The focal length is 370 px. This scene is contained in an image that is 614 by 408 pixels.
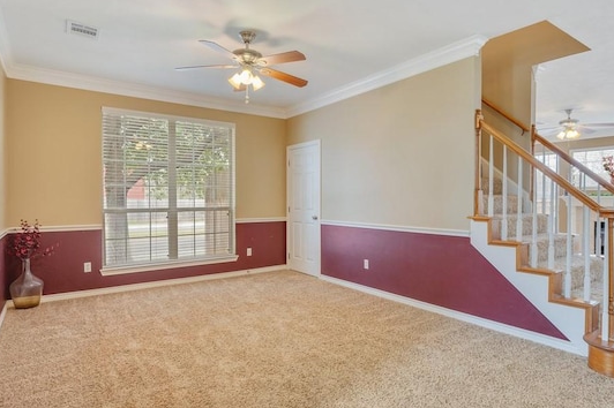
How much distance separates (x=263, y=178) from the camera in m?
5.89

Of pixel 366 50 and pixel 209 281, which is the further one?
pixel 209 281

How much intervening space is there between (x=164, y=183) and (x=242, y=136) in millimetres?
1364

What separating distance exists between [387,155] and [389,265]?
129cm

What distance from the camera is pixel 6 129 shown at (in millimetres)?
4042

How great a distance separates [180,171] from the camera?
5.16m

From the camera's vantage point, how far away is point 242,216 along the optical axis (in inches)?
225

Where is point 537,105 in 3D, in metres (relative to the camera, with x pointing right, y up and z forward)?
(3.76, 1.61, 5.90)

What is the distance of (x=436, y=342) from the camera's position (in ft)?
9.80

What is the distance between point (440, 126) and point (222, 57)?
2.31 meters

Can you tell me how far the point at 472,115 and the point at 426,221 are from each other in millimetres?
1148

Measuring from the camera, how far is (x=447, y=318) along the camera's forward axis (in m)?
3.58

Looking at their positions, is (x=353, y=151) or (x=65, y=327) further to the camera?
(x=353, y=151)

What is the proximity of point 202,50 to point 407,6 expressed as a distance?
1.98 m

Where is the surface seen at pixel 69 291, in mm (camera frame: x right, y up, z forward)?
(-2757, -1012, 4466)

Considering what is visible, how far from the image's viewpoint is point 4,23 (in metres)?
3.09

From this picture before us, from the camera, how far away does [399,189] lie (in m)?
4.14

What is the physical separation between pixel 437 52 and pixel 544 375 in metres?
2.86

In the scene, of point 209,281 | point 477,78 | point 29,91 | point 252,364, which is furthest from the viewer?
point 209,281

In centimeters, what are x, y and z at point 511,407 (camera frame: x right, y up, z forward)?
(115, -114, 207)

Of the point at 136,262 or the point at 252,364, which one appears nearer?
the point at 252,364

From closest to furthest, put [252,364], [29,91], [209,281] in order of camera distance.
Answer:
[252,364] < [29,91] < [209,281]

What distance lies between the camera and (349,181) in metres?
4.85
